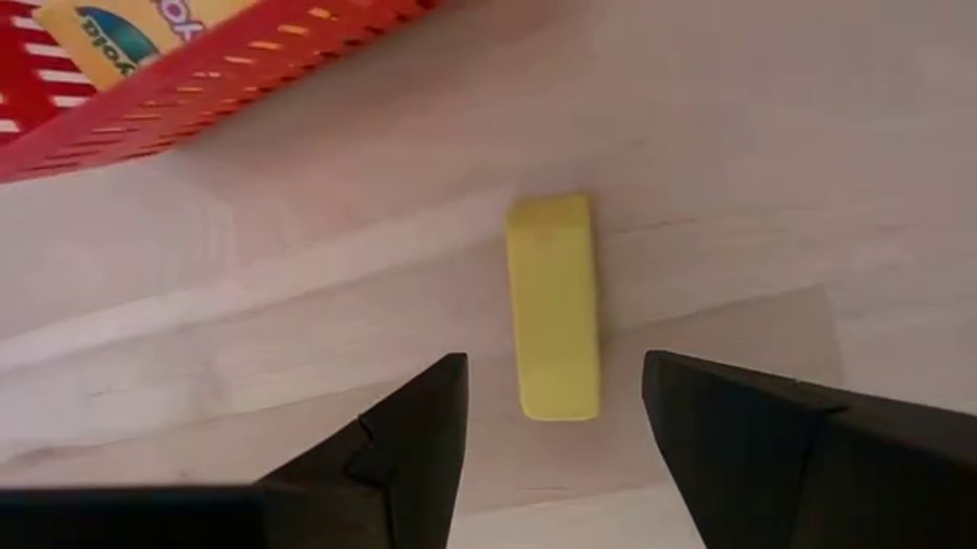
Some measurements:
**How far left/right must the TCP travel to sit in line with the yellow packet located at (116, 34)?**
Roughly 11.0 cm to the left for the yellow packet located at (116, 34).

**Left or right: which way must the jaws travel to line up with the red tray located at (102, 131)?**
I'm going with left.

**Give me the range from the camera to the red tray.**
About 11.1 cm.

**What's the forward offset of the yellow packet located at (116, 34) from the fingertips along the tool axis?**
About 4.7 cm.

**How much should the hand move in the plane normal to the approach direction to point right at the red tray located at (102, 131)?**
To line the gripper up with the red tray located at (102, 131) in its own frame, it should move 10.0 cm to the left and 4.8 cm up.

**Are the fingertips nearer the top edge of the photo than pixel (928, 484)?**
Yes.

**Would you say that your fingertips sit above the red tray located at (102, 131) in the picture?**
No.

